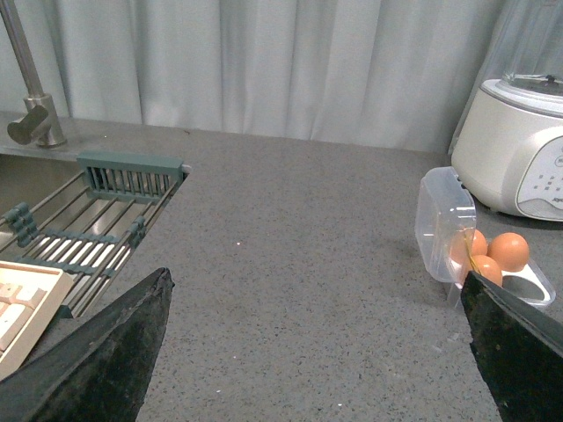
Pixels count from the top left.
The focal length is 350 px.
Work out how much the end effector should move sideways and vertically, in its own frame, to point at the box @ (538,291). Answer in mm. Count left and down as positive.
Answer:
-259, 179
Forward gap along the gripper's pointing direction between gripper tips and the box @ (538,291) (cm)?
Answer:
19.6
